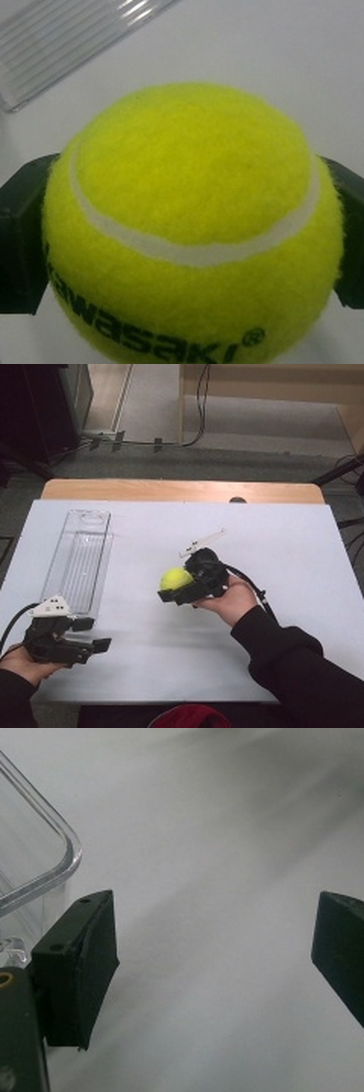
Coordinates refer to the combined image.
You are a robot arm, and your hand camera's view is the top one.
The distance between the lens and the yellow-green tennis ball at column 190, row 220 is 0.06 meters.
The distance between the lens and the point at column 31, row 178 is 0.09 meters.
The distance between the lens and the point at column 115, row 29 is 0.23 meters.
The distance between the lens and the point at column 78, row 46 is 0.23 meters.
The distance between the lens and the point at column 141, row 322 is 0.06 meters.
